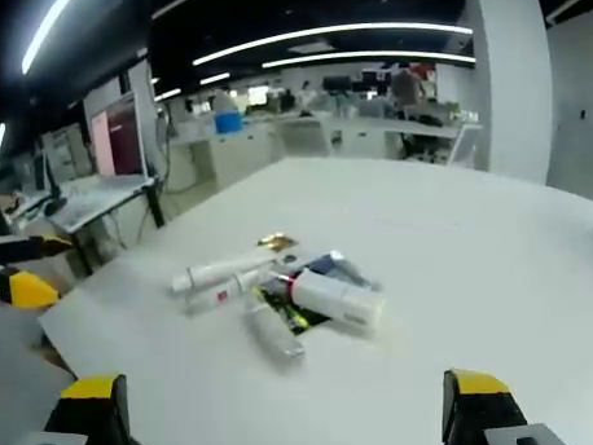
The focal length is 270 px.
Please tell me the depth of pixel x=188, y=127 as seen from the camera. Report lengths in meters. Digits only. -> 3.299
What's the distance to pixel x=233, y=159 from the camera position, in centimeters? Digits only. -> 286.5
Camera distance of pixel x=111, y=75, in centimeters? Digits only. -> 48.8
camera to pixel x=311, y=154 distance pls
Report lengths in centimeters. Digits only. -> 209.0
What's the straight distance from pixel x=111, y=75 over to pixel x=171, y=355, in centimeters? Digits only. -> 64.1
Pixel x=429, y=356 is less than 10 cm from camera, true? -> no
